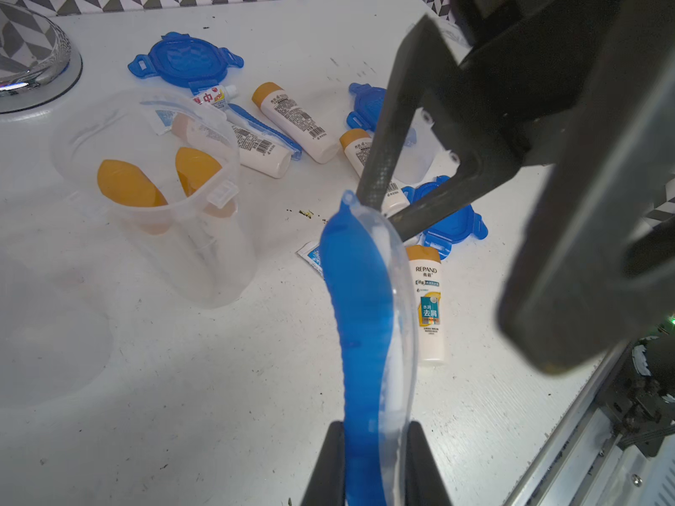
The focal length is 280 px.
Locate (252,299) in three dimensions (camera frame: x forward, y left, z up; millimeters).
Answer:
(273, 79, -42)

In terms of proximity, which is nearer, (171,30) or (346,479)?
(346,479)

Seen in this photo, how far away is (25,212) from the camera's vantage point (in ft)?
0.920

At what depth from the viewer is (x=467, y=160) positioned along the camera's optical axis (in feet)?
0.407

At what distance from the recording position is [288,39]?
478 millimetres

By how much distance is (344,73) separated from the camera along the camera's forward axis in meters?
0.464

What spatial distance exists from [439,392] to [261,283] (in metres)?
0.196

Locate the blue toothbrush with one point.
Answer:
[363,315]

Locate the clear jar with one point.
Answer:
(212, 262)

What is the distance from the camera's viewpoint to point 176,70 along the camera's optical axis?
0.387 metres

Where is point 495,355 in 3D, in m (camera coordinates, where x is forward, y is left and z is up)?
(0.283, -0.168, -0.102)

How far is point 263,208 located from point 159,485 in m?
0.237

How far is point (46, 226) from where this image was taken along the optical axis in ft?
0.909

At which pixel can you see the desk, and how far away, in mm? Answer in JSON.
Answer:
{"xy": [194, 394], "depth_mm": 230}

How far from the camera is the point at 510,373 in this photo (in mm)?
276

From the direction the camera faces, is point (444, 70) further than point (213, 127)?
No

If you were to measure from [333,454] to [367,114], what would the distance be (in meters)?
0.412

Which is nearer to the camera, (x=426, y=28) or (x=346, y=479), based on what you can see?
(x=346, y=479)

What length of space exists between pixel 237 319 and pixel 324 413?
0.109m

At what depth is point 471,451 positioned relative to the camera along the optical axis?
0.776 feet
